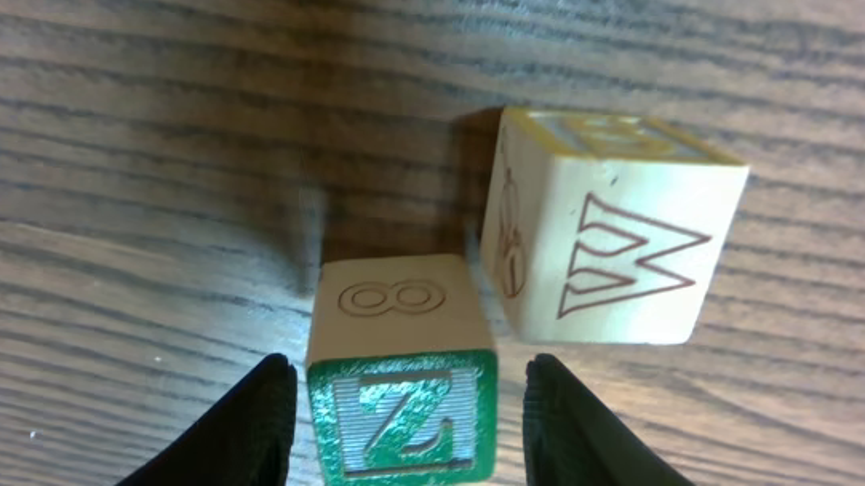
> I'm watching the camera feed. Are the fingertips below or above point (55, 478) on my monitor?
Above
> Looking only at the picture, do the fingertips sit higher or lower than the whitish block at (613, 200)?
Lower
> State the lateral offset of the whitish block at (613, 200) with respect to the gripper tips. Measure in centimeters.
Right by 3.0 cm
